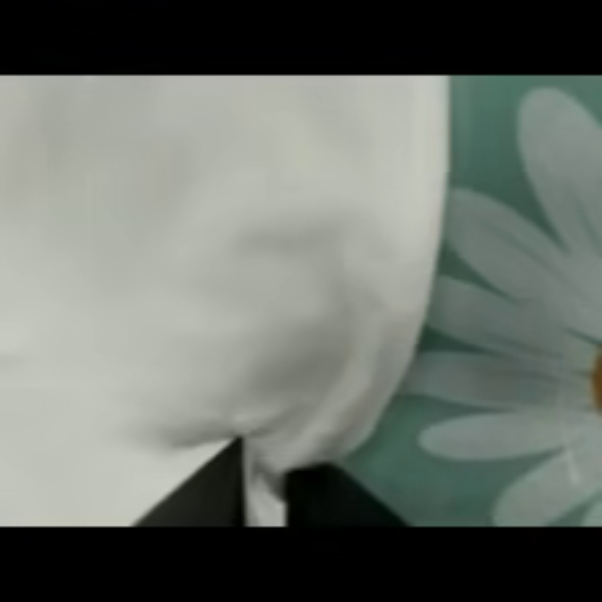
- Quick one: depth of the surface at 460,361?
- 149 millimeters
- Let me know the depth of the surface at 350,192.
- 132 millimeters
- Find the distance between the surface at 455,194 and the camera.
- 128 millimeters
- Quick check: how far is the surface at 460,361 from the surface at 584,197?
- 46 millimeters
